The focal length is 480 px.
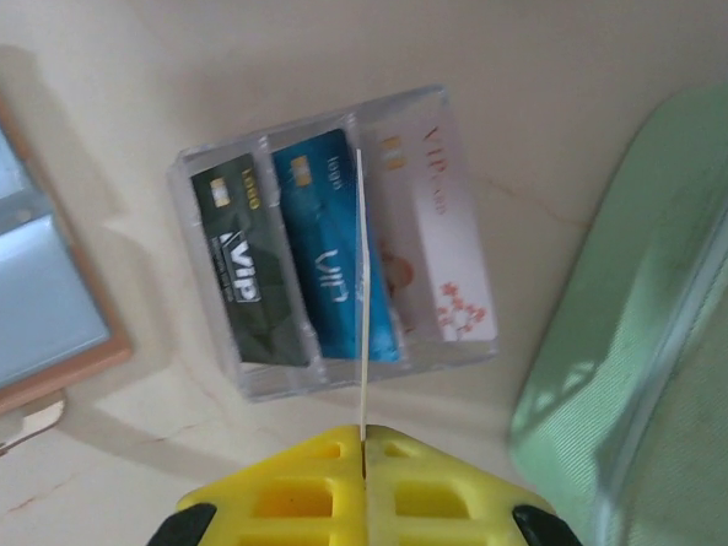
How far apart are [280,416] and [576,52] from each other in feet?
0.753

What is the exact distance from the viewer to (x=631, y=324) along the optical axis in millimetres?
190

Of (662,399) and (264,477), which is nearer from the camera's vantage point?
(264,477)

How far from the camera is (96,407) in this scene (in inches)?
9.16

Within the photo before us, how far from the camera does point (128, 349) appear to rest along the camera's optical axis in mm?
229

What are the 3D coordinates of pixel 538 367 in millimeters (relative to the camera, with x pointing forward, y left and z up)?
(238, -86, -47)

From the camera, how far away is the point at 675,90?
0.784ft

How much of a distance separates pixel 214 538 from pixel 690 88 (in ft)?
0.903

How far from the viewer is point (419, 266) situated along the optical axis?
0.608ft

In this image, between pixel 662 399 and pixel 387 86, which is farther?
pixel 387 86

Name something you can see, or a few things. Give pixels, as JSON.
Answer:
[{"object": "card", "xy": [362, 291]}]

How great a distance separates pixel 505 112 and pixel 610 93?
54 mm

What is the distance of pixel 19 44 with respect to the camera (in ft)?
0.686

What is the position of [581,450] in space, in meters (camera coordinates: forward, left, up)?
(0.199, -0.090, -0.074)

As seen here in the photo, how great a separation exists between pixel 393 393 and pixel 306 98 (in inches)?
5.88

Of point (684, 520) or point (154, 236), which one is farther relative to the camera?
point (154, 236)

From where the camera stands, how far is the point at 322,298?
0.199m

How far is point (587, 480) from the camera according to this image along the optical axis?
7.62 inches
